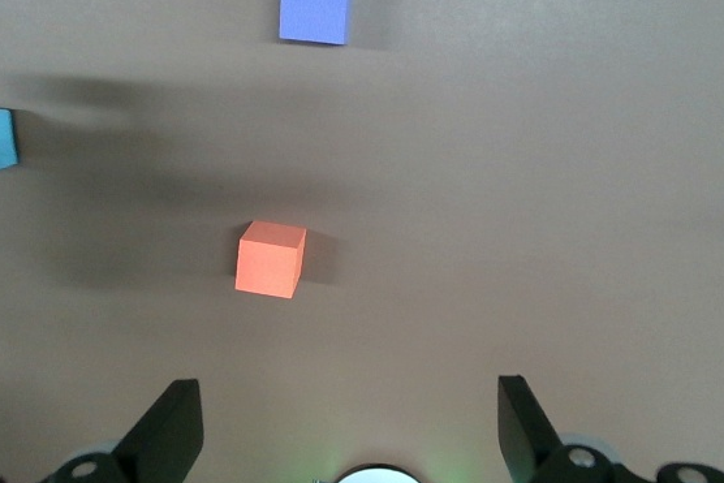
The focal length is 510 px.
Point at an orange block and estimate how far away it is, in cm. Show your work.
Pixel: (271, 246)
Edge pixels: (264, 294), (275, 223)
Size in pixels = √((275 − 264)² + (294 − 223)²) = 72 px
Real size ≈ 7.9 cm
Distance from the camera = focal length × real size / size in pixels = 510 × 7.9 / 72 = 56.0 cm
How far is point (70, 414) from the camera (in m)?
0.66
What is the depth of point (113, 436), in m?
0.67
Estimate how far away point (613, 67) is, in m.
0.52
